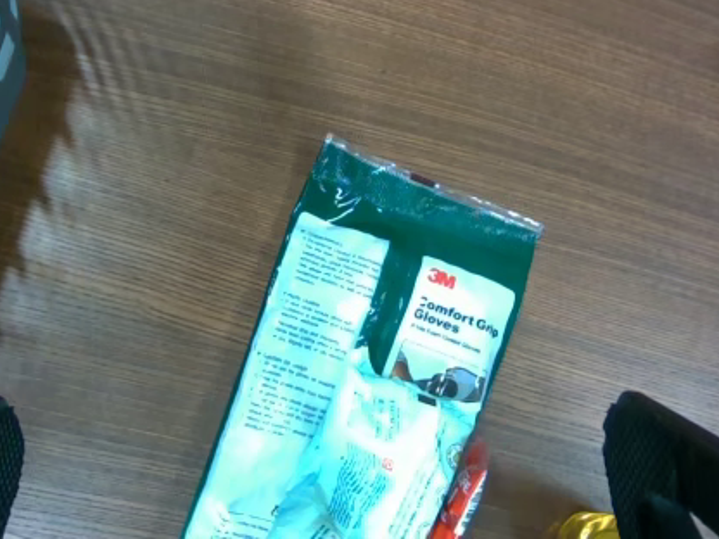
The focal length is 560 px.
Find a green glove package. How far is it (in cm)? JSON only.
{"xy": [394, 291], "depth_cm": 30.0}
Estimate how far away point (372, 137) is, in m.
0.327
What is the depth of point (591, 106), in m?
0.348
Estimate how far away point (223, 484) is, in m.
0.275
